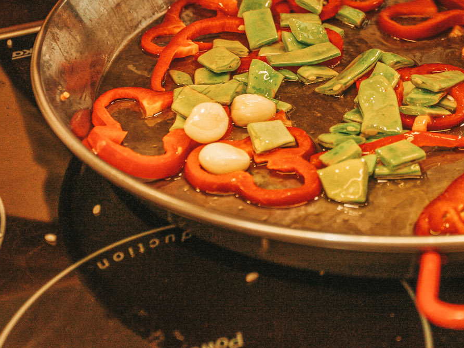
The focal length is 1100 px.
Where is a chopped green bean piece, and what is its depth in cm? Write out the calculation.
Position in the image: (306, 56)
Opposite edges: (269, 61), (340, 51)
Apparent span = √((340 - 269)² + (61 - 51)²) = 72 px
Physical span ≈ 4.2 cm
Depth = focal length × physical span / apparent span = 1100 × 4.2 / 72 = 64.2 cm
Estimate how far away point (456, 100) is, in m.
0.617
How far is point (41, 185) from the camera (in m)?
0.550
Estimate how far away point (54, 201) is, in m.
0.541
